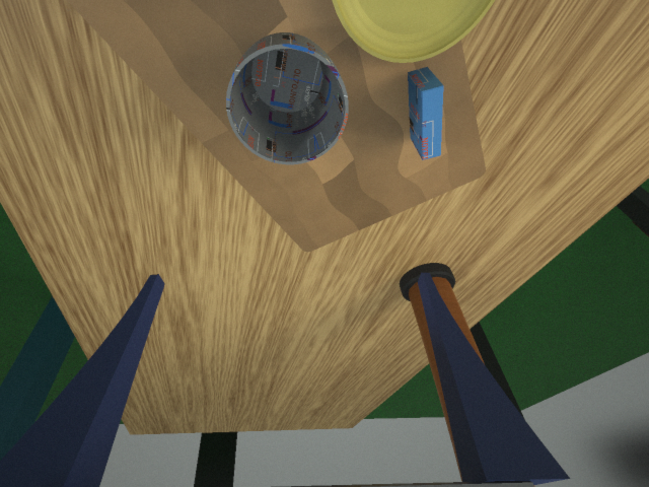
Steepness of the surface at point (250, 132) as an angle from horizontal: 85°
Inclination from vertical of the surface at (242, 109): 8°
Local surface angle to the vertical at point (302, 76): 90°
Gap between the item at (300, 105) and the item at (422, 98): 68 mm
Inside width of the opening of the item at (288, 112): 85 mm
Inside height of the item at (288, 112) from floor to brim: 69 mm
